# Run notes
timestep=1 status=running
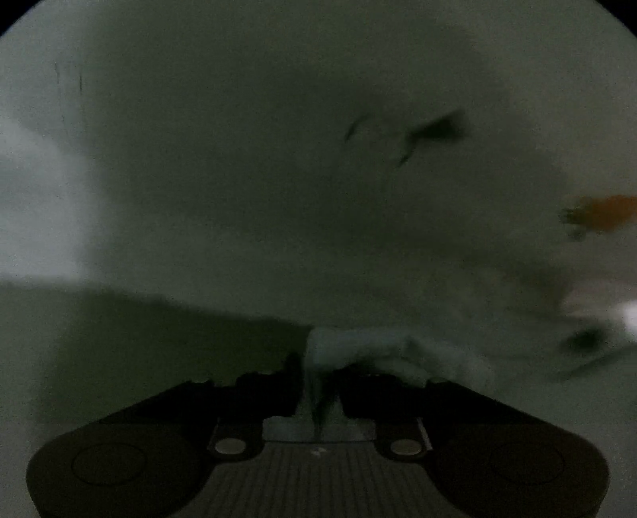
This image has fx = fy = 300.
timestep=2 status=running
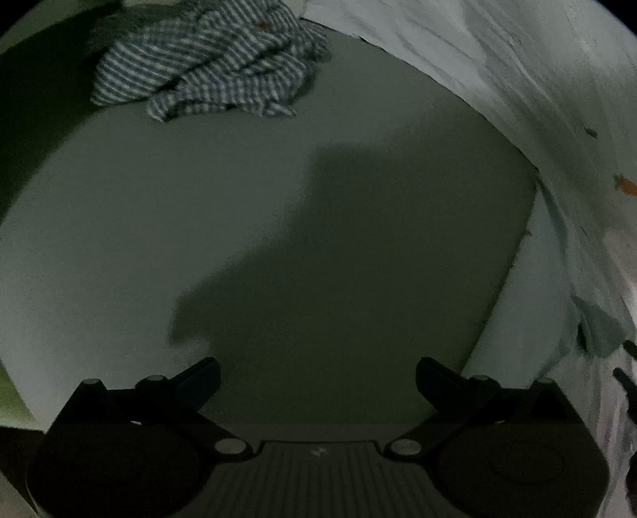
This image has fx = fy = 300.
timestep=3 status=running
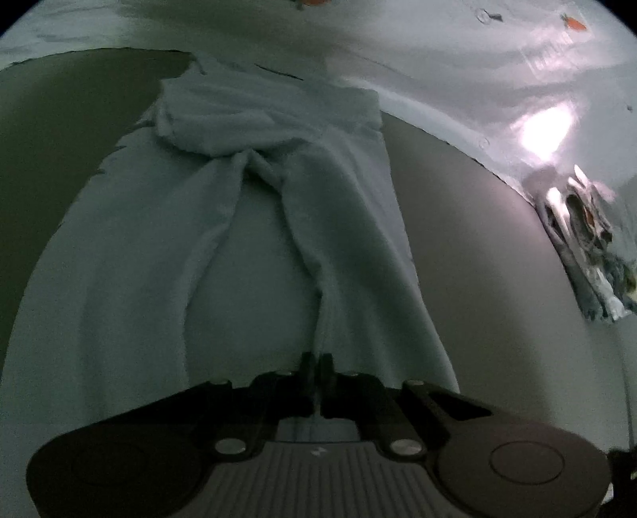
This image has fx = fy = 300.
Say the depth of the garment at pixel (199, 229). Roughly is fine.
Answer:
169 mm
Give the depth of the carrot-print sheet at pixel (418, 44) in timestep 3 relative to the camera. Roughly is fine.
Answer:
331 mm
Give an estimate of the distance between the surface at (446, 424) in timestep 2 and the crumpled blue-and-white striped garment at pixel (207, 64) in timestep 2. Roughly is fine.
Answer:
338 mm
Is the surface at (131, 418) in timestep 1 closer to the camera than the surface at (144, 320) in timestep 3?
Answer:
Yes
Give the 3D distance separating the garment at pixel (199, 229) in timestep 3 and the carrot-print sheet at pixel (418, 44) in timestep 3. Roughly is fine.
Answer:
446 mm
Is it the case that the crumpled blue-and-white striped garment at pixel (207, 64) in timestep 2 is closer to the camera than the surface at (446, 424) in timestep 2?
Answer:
No
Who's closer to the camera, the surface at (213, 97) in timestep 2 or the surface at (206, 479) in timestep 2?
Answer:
The surface at (206, 479) in timestep 2
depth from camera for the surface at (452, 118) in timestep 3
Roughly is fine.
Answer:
445 mm
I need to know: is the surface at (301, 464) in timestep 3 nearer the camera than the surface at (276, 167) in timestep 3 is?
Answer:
Yes
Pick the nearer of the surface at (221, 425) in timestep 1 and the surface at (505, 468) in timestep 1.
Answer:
The surface at (505, 468) in timestep 1
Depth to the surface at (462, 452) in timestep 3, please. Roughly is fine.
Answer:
55 mm
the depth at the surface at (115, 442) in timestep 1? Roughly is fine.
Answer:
53 mm
